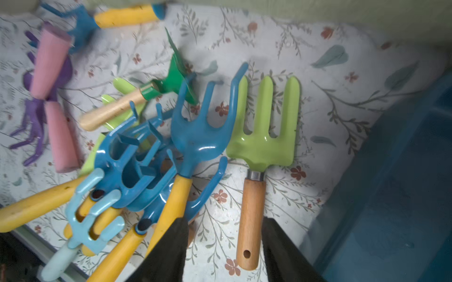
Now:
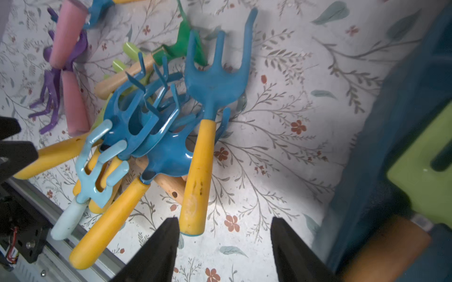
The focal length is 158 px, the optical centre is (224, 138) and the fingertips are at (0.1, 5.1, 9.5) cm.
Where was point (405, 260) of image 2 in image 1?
out of view
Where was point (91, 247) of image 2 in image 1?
out of view
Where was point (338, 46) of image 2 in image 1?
[337, 92]
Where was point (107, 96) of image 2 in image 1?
[96, 129]
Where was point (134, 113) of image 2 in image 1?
[128, 163]
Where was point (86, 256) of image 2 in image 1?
out of view
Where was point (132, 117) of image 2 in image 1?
[126, 166]
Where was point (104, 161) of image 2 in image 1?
[97, 213]
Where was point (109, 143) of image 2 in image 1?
[102, 188]
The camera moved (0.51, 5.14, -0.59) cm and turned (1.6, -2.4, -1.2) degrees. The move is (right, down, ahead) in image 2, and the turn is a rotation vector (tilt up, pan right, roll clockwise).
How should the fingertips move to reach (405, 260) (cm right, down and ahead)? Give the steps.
Match in image 1: out of view, so can't triangulate
Depth by eye ≈ 10.9 cm
Right of the camera ≈ 12.5 cm
Down from the camera ≈ 7.9 cm
From the fingertips = (right, down, depth) - fingertips = (12.5, 7.9, 10.9) - (0.1, 5.1, 9.5) = (12.4, 2.8, 1.4) cm
Would the fingertips close on that exact spot? no
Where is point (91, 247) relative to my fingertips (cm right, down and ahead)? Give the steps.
Match in image 1: out of view, so can't triangulate
Depth by eye ≈ 16.6 cm
Right of the camera ≈ -14.0 cm
Down from the camera ≈ 10.8 cm
From the fingertips = (right, down, depth) - fingertips = (-14.0, 10.8, 16.6) - (0.1, 5.1, 9.5) = (-14.1, 5.7, 7.1) cm
Would the fingertips close on that exact spot? no
